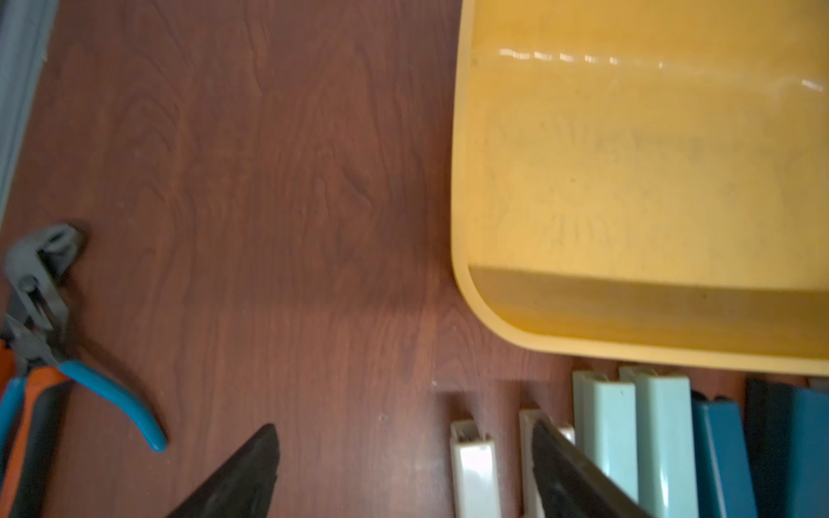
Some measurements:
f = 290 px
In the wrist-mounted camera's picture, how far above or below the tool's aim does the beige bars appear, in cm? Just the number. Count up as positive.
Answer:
-9.0
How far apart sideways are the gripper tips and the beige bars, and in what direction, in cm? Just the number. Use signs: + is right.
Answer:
+3.9
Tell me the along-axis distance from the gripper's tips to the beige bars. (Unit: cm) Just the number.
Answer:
4.6
